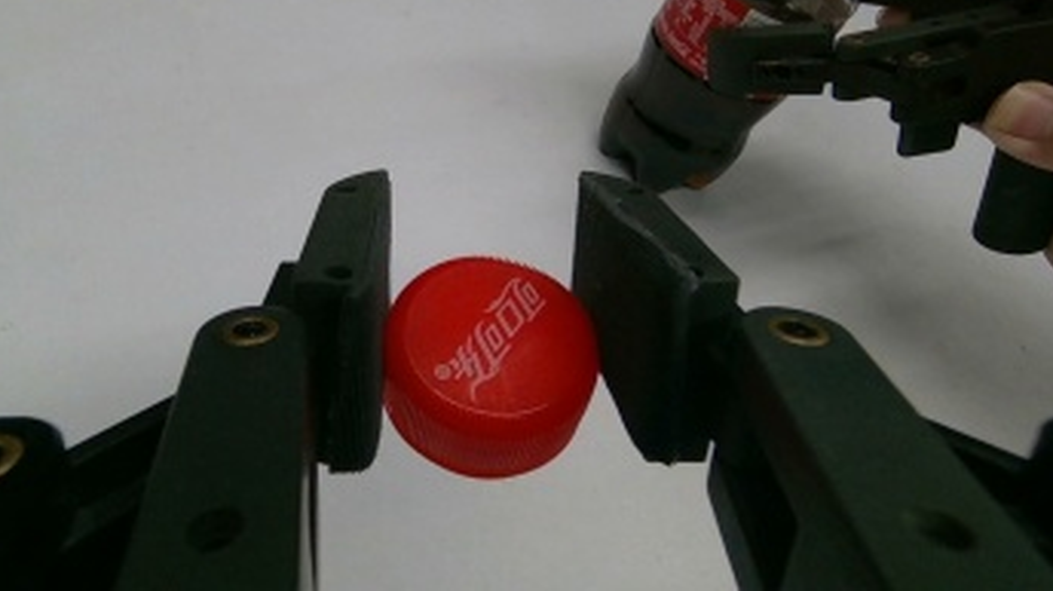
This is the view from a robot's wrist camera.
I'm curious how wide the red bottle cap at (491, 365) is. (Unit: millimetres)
I'd put it at 29 millimetres.

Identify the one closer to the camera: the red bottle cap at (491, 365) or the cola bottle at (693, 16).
The nearer one is the red bottle cap.

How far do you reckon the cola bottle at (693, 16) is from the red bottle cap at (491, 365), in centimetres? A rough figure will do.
About 21 centimetres.

